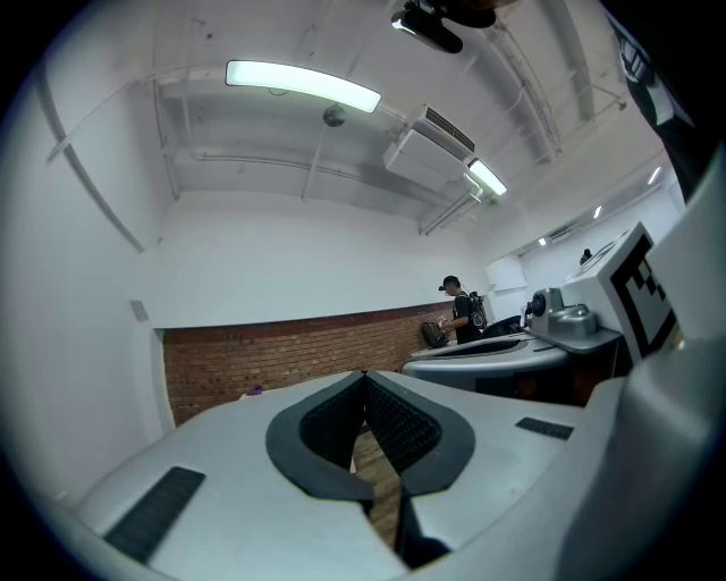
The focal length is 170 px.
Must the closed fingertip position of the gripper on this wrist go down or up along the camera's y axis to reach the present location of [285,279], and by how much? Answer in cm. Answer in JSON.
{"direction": "up", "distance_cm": 13.9}

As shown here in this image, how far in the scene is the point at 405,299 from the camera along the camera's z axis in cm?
239.7

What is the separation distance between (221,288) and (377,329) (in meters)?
1.830

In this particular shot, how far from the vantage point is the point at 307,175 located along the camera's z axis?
6.240 ft

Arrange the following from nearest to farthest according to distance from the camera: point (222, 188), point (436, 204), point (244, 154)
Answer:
point (244, 154) → point (222, 188) → point (436, 204)

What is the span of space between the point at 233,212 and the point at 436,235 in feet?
11.687

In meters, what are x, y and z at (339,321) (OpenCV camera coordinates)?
(-0.260, 0.404, 2.005)

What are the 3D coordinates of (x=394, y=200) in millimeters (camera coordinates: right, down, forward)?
(538, -1449, 2630)

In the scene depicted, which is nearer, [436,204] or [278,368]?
[278,368]

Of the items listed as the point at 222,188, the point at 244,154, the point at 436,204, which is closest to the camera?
the point at 244,154

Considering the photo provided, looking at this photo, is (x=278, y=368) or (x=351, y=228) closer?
(x=278, y=368)

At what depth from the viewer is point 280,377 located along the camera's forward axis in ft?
4.982

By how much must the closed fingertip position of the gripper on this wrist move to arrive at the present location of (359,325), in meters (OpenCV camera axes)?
(-0.040, 0.412, 1.993)

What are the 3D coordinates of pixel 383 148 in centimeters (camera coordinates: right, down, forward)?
(29.2, -182.6, 186.7)

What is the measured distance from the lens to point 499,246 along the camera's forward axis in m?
3.373

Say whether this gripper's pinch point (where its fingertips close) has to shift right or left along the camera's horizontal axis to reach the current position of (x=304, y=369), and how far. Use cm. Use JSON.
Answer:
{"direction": "left", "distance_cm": 60.6}

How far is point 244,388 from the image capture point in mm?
1323

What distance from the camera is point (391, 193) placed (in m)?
2.488

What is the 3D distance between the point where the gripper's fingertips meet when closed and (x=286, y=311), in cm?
171.4

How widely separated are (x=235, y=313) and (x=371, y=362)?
159.6 centimetres

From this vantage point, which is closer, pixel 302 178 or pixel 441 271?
pixel 302 178

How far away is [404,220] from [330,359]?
2.643 meters

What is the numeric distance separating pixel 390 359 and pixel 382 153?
274.3cm

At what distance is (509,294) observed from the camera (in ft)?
13.543

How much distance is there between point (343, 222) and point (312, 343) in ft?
5.400

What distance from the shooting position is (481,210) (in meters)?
3.459

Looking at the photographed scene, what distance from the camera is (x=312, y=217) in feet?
7.006
